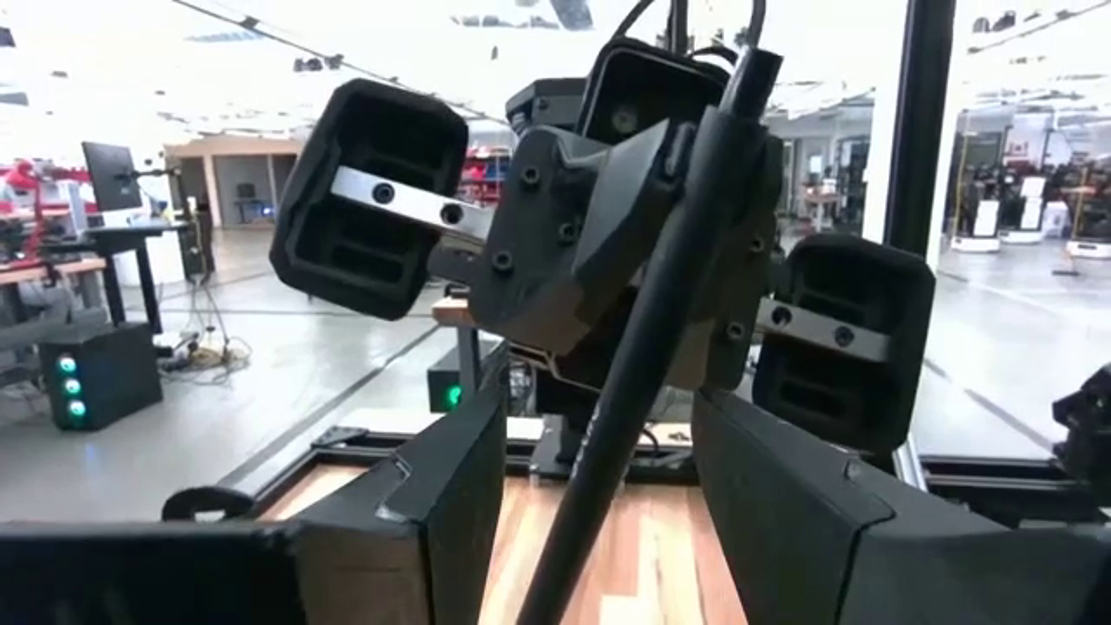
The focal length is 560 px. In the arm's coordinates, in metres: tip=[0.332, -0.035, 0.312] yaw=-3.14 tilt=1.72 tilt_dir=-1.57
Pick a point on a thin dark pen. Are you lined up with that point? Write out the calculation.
Thin dark pen: at (651, 297)
Where the gripper would land if lowered straight down: (611, 415)
Gap right in the image ~ 0.007 m
Gap up in the image ~ -0.005 m (as if seen from straight overhead; perspective puts the point's pixel above the landing spot)
Image right, in the arm's axes = (cos(yaw), sin(yaw)) = (cos(-3.14), sin(-3.14)) = (-1.000, -0.002)
Image up, in the arm's axes = (-sin(yaw), cos(yaw)) = (0.002, -1.000)
Move = gap right * image right + gap up * image up = 0.007 * (-1.000, -0.002) + (-0.005) * (0.002, -1.000) = (-0.007, 0.005) m
Target = tip + move = (0.332, -0.035) + (-0.007, 0.005) = (0.325, -0.030) m
Distance to move = sqrt((-0.007)**2 + 0.005**2) = 0.009 m
Lined up (within 0.02 m)? 0.009 < 0.02, so yes
